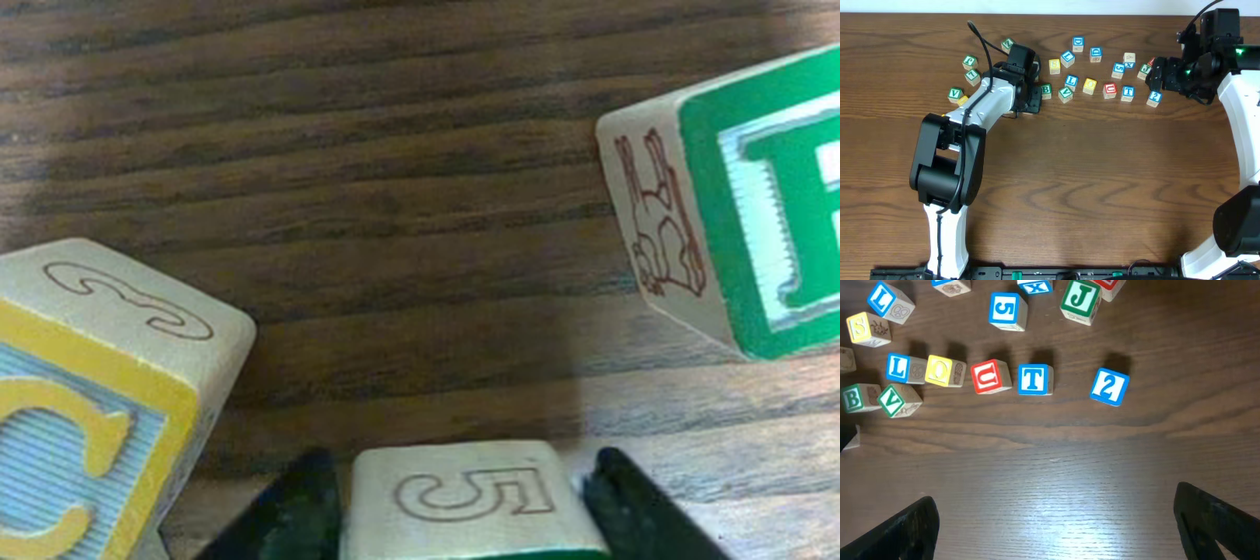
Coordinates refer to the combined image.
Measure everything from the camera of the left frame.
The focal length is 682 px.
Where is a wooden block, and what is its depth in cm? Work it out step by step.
Location: (473, 523)
Edge pixels: (341, 531), (598, 531)
Size in pixels = 598 - 341 = 257 px
Actual size ~ 2.9 cm
Depth = focal length * actual size / size in pixels = 682 * 2.9 / 257 = 7.7 cm
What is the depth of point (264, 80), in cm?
9.3
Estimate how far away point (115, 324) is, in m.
0.071
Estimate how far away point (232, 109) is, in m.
0.093
